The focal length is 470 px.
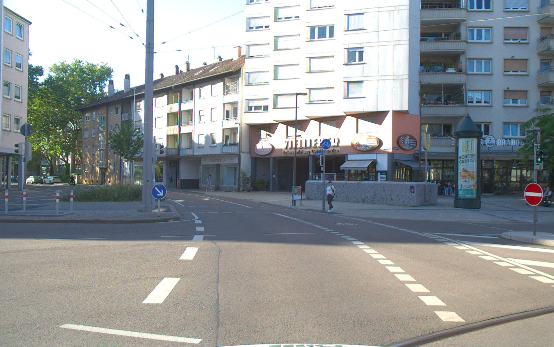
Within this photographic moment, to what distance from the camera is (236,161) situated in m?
51.4

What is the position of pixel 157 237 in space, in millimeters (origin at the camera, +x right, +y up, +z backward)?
(-3579, -1824, -13446)

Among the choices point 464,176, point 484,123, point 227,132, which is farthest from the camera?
point 227,132

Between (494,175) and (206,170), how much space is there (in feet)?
105

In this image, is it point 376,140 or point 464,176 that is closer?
point 464,176

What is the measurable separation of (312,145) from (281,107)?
4.95 metres

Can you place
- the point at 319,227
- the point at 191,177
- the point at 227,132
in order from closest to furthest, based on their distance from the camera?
1. the point at 319,227
2. the point at 227,132
3. the point at 191,177

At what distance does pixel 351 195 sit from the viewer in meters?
32.9

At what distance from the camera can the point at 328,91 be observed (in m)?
42.7

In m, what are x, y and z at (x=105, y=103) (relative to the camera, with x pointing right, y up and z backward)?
(-30.05, 10.83, -79.47)

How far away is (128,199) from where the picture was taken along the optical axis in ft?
96.0

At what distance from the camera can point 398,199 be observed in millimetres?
30185

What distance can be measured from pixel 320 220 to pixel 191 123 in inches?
1668

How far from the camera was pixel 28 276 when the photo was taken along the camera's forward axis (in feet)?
23.7

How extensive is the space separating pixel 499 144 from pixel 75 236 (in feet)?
122

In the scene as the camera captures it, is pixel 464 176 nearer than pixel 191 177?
Yes

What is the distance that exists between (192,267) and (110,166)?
7136cm

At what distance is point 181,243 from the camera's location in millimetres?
11736

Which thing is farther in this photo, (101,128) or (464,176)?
(101,128)

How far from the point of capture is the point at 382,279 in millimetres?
7521

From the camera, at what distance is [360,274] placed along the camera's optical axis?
793cm

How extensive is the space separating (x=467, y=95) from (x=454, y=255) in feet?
118

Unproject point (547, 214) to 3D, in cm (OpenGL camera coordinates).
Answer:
(1522, -240, -2666)
